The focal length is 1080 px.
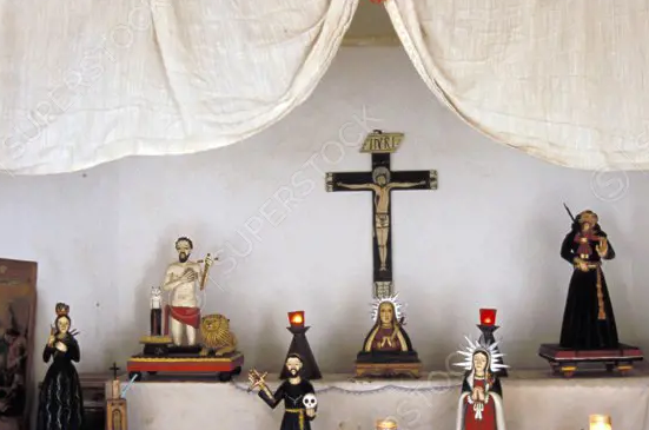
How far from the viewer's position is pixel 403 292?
15.2ft

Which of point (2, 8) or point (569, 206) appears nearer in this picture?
point (2, 8)

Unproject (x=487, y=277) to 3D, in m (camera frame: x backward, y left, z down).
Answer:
(-4.60, -0.70, 0.27)

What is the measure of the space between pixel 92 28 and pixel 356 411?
1764 mm

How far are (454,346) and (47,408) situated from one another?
5.49ft

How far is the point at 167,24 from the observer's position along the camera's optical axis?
11.9 feet

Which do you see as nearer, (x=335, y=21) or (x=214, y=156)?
(x=335, y=21)

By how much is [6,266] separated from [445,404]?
6.12ft

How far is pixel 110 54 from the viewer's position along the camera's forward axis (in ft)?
12.0

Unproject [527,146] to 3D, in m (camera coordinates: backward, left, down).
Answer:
(-3.57, -0.68, -0.23)

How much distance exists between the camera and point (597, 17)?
363 centimetres

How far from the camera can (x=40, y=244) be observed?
4.65 metres

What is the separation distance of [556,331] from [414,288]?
2.09ft

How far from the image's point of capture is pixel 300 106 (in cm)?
467

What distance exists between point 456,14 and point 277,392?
1.55m

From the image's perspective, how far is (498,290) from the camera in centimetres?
459

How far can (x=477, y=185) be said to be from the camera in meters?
4.62

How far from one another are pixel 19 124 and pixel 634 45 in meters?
2.08

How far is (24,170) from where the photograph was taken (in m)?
3.66

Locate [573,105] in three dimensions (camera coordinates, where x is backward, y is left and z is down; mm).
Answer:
(-3583, -834, -368)

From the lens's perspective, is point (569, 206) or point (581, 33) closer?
point (581, 33)
